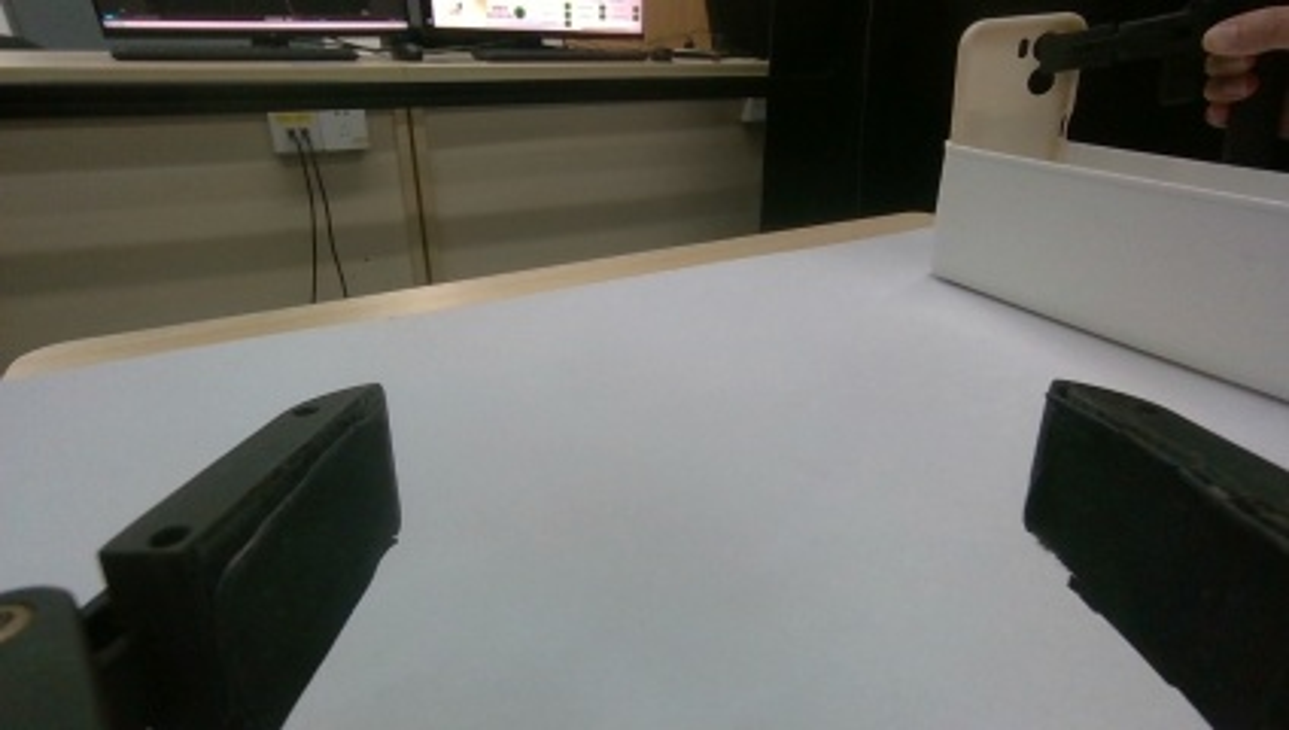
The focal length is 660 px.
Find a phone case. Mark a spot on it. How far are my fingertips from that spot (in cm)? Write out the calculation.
Where the fingertips would meet: at (701, 409), depth: about 11.4 cm
Phone case: at (1013, 98), depth: about 44.2 cm
Forward = object depth - fingertip depth = 44.2 - 11.4 = 32.8 cm
Right of the fingertips: about 23.9 cm
Down from the fingertips: about -18.7 cm
Distance = sqrt(forward^2 + right^2 + down^2) = sqrt(32.8^2 + 23.9^2 + (-18.7)^2) = 44.7 cm
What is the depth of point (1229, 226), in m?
0.33
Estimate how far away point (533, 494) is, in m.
0.26
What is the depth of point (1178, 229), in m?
0.34
